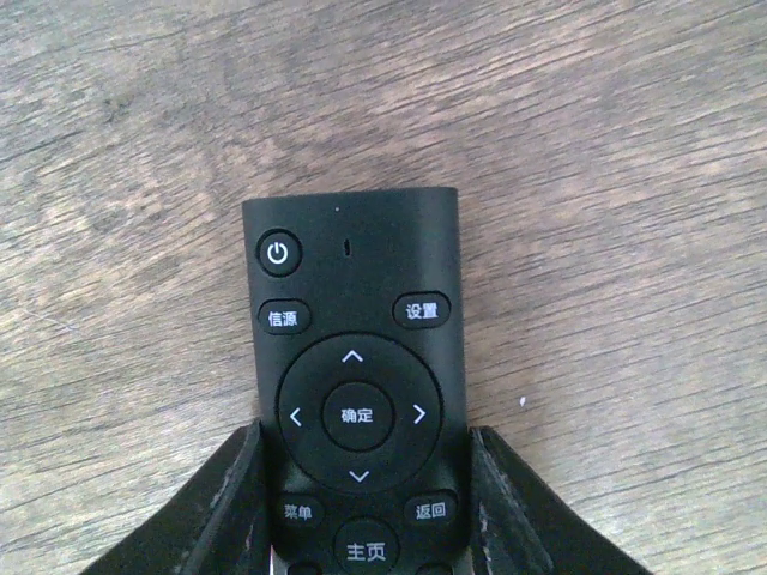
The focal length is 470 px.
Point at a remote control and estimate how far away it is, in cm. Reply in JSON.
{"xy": [355, 270], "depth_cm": 8.0}
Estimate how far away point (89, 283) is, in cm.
10.0
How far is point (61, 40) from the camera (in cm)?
9.6
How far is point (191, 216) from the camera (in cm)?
9.7
